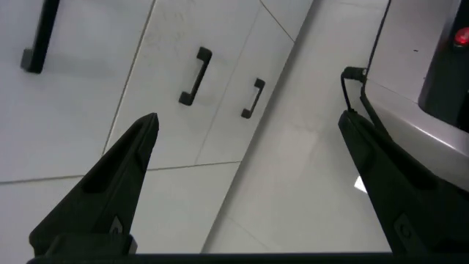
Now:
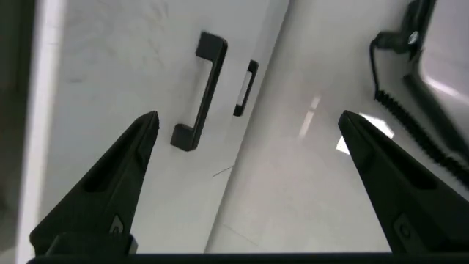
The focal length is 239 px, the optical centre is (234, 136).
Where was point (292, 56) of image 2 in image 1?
[294, 82]
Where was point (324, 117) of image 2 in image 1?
[314, 130]
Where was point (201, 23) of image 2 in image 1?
[226, 51]
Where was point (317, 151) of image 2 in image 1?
[307, 156]
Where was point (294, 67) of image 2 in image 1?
[295, 90]
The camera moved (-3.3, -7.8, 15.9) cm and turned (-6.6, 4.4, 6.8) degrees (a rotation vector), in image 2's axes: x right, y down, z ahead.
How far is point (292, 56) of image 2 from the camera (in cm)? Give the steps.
Match in image 1: (294, 82)
Lens distortion: small
Corrected for the turn = (294, 82) rotated by (6.6, -4.4, -6.8) degrees = (268, 47)
Shift in x = 268 − 292 = -24 px
Pixels from centre = 268 − 234 = 34 px
Depth = (focal length × move right − pixels from centre × move ahead) ÷ shift = (239 × (-3.3) − 34 × 15.9) ÷ (-24) = (-788.7 − 540.6) ÷ (-24) = -1329.3 ÷ (-24) = 55.4 cm
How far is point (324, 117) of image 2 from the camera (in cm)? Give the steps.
Match in image 1: (314, 130)
Lens distortion: small
Corrected for the turn = (314, 130) rotated by (6.6, -4.4, -6.8) degrees = (292, 94)
Shift in x = 292 − 324 = -32 px
Pixels from centre = 292 − 234 = 58 px
Depth = (focal length × move right − pixels from centre × move ahead) ÷ shift = (239 × (-3.3) − 58 × 15.9) ÷ (-32) = (-788.7 − 922.2) ÷ (-32) = -1710.9 ÷ (-32) = 53.5 cm
